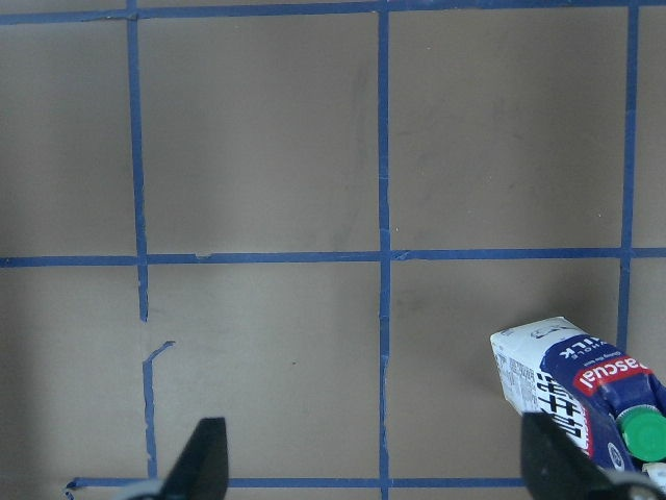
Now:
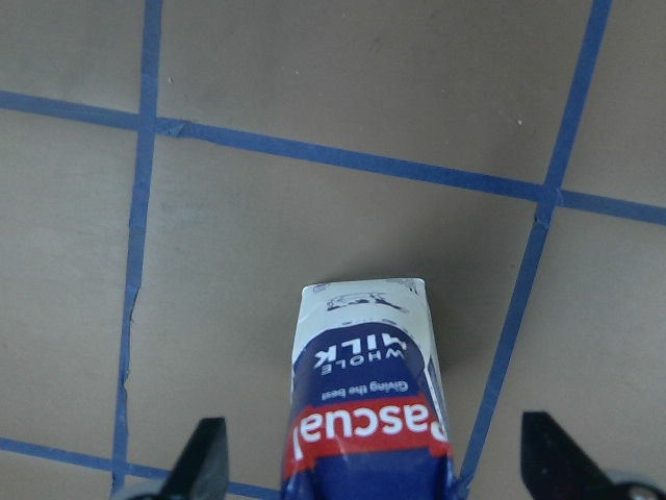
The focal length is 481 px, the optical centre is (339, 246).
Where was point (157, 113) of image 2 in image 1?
[391, 248]
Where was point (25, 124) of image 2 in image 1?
[313, 269]
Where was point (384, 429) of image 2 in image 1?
[620, 370]
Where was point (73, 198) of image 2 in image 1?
[344, 307]
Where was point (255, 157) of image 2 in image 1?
[451, 263]
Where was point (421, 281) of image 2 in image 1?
[563, 317]
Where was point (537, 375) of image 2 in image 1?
[645, 363]
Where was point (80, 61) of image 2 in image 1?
[344, 228]
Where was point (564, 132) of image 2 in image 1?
[625, 216]
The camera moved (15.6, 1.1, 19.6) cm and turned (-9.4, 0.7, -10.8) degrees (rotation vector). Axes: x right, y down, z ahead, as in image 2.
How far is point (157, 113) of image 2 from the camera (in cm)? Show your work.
In image 1: (391, 248)
Lens distortion: small
Corrected for the turn = (391, 248) rotated by (9.4, -0.7, 10.8) degrees = (392, 178)
Parallax in x = 392 − 157 = 235 px
Pixels from centre = 392 − 339 = 53 px
Depth = (focal length × move right − pixels from centre × move ahead) / parallax = (481 × 15.6 − 53 × 19.6) / 235 = (7503.6 − 1038.8) / 235 = 6464.8 / 235 = 27.5 cm
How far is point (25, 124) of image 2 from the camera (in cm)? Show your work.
In image 1: (313, 269)
Lens distortion: small
Corrected for the turn = (313, 269) rotated by (9.4, -0.7, 10.8) degrees = (311, 184)
Parallax in x = 311 − 25 = 286 px
Pixels from centre = 311 − 339 = -28 px
Depth = (focal length × move right − pixels from centre × move ahead) / parallax = (481 × 15.6 − (-28) × 19.6) / 286 = (7503.6 − (-548.8)) / 286 = 8052.4 / 286 = 28.2 cm
